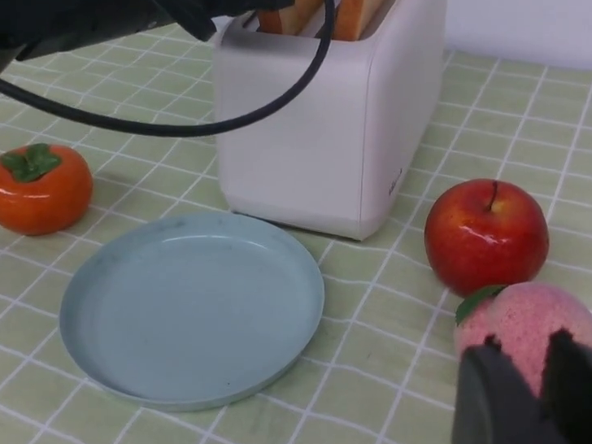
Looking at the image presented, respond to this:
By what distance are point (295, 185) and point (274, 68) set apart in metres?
0.090

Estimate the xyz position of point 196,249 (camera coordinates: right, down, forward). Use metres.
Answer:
(-0.078, 0.021, 0.575)

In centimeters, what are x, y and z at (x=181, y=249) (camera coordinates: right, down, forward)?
(-9.0, 2.2, 57.6)

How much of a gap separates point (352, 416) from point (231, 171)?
203 mm

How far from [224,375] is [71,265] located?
0.576 ft

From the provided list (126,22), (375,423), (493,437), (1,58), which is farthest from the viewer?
(375,423)

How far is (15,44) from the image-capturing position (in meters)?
0.352

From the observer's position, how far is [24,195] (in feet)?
1.856

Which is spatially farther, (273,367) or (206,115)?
(206,115)

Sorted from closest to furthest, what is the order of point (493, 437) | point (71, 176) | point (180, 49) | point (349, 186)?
point (493, 437) → point (349, 186) → point (71, 176) → point (180, 49)

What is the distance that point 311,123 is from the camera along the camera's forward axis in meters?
0.501

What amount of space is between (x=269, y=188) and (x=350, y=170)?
6.8cm

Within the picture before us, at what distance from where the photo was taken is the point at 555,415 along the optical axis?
4.17 inches

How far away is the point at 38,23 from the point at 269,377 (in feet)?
0.808

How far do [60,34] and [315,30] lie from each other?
20.0cm

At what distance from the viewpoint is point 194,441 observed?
0.442m

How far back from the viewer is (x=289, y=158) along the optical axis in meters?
0.524

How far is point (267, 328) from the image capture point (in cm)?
50.6

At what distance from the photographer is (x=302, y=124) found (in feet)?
1.653

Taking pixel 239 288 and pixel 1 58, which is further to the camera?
pixel 239 288

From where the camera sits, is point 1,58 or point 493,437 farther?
point 1,58

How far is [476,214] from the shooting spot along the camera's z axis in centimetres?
49.0

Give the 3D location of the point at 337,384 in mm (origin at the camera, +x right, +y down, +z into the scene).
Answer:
(26, 103, 471)
